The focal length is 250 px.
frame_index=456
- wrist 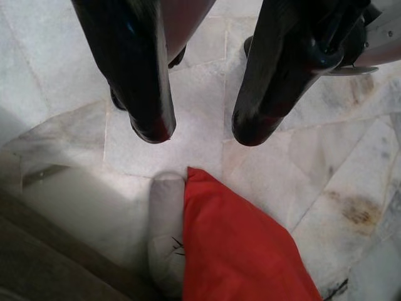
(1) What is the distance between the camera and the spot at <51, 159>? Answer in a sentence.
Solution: Measured from the camera, the spot at <51, 159> is 0.552 metres away.
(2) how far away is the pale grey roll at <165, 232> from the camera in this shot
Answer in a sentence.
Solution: Relative to the camera, the pale grey roll at <165, 232> sits at a depth of 0.542 metres.
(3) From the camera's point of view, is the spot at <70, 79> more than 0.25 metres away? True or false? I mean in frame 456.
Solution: True.
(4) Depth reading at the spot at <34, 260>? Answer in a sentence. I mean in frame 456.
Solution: From the look of it, the spot at <34, 260> is 0.291 metres from the camera.
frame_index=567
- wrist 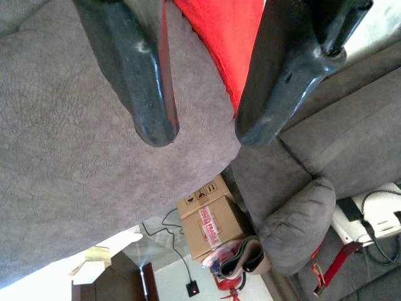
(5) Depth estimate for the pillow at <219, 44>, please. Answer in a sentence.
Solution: The distance from the camera to the pillow at <219, 44> is 0.259 metres.
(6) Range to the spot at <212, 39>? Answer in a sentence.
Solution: From the look of it, the spot at <212, 39> is 0.254 metres from the camera.
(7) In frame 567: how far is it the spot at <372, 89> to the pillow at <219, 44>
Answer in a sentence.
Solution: The spot at <372, 89> and the pillow at <219, 44> sit about 0.854 metres from each other.
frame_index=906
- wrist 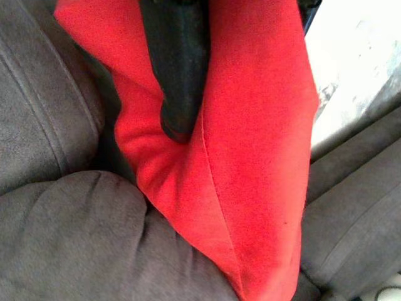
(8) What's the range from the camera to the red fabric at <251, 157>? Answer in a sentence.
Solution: The distance from the camera to the red fabric at <251, 157> is 0.064 metres.
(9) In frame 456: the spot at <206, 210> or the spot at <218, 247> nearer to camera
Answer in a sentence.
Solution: Checking the spot at <206, 210> against the spot at <218, 247>, the one with less depth is the spot at <218, 247>.
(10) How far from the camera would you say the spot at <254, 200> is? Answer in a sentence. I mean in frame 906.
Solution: From the lens, the spot at <254, 200> is about 0.070 metres away.
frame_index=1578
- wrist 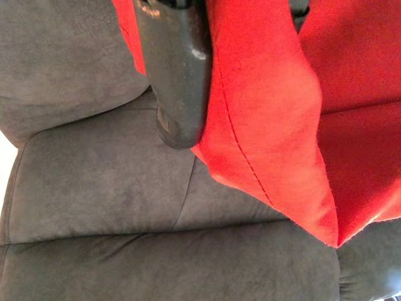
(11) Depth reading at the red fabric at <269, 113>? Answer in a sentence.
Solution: The red fabric at <269, 113> has a depth from the camera of 0.056 metres.
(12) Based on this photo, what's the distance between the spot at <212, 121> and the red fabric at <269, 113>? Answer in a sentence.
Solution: The Euclidean distance from the spot at <212, 121> to the red fabric at <269, 113> measures 0.016 metres.
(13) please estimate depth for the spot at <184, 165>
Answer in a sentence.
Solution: The camera sees the spot at <184, 165> at a depth of 0.485 metres.
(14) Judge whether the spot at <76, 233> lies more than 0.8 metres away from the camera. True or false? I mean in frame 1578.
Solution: False.
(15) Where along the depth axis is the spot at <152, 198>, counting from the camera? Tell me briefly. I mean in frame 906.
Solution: The spot at <152, 198> is at a depth of 0.103 metres.
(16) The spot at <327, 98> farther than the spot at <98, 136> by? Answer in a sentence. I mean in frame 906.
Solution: The range offset of the spot at <327, 98> beyond the spot at <98, 136> is 0.720 metres.
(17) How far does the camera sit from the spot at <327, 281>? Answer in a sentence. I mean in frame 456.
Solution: Measured from the camera, the spot at <327, 281> is 0.777 metres away.
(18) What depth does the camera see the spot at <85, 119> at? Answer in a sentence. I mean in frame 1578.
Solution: The spot at <85, 119> has a depth from the camera of 0.443 metres.
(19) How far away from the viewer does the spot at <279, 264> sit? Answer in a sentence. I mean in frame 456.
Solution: From the lens, the spot at <279, 264> is about 0.397 metres away.
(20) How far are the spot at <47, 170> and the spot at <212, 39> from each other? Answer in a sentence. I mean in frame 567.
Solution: Measured point to point, the spot at <47, 170> and the spot at <212, 39> are 0.212 metres apart.
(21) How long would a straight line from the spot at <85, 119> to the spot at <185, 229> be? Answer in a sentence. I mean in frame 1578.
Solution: The distance from the spot at <85, 119> to the spot at <185, 229> is 0.277 metres.
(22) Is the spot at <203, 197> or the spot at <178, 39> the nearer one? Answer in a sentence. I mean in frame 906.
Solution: Weighing the spot at <203, 197> against the spot at <178, 39> for camera distance, the nearer is the spot at <178, 39>.
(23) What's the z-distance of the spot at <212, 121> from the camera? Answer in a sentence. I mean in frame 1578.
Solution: The camera sees the spot at <212, 121> at a depth of 0.066 metres.
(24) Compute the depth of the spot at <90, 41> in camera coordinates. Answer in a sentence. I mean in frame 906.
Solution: The estimated depth of the spot at <90, 41> from the camera is 0.088 metres.
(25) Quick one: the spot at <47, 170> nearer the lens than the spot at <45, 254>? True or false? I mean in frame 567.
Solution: True.
